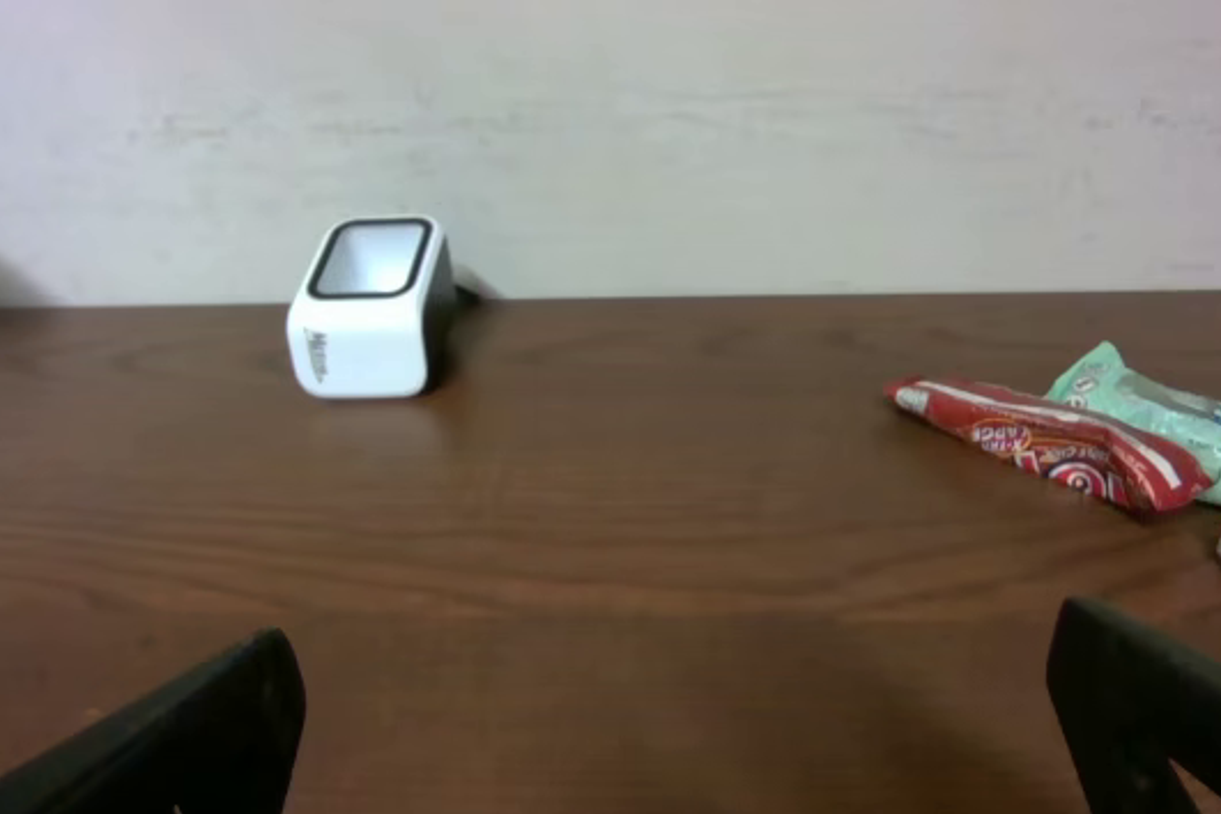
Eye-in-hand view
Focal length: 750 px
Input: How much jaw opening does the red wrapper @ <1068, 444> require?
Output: 4 cm
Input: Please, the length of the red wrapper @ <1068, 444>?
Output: 15 cm
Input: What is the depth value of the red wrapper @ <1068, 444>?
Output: 37 cm
